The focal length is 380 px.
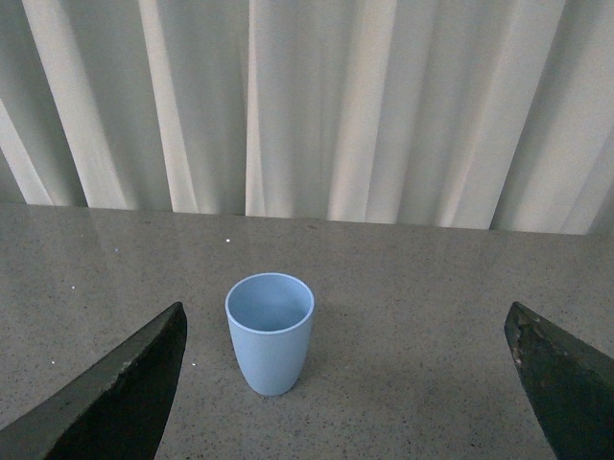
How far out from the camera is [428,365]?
0.415 metres

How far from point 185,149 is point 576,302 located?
1.993ft

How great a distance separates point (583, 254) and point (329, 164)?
1.445 feet

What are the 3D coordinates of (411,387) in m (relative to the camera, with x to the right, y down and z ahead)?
(0.107, 0.156, 0.390)

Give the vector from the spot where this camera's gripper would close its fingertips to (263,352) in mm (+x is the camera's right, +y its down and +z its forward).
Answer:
(-46, 78, 225)

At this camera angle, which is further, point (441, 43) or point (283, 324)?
point (441, 43)

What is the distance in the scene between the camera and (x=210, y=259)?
1.881ft

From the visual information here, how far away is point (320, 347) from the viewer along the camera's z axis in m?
0.435

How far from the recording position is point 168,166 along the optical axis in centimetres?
63.5

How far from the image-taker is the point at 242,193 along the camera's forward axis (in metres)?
0.695

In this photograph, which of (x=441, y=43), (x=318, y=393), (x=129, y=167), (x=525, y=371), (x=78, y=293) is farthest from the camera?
(x=129, y=167)

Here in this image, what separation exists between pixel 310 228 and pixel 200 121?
248 millimetres

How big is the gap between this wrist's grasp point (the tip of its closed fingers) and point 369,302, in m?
0.413

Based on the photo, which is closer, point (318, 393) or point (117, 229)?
point (318, 393)

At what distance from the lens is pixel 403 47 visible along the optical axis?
0.517 m

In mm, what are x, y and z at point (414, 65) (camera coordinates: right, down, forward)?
(152, -239, 534)

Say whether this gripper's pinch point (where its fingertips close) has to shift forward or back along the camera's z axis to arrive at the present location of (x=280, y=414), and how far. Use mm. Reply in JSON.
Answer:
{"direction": "forward", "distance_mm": 262}

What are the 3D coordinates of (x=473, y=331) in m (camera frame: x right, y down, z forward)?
(0.203, 0.116, 0.463)

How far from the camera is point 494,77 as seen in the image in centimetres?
52.7

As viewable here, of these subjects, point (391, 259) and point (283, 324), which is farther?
point (391, 259)

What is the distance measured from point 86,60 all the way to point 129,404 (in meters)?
0.611

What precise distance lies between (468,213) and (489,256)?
0.094m

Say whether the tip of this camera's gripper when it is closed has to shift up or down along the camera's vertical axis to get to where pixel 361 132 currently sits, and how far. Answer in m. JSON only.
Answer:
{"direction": "up", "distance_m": 0.180}

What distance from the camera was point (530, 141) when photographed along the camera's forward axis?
60.7 centimetres

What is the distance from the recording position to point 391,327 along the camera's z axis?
1.528 ft

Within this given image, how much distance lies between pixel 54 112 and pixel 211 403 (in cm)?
55.2

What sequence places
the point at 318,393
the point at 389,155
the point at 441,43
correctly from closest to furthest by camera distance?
the point at 318,393 < the point at 441,43 < the point at 389,155
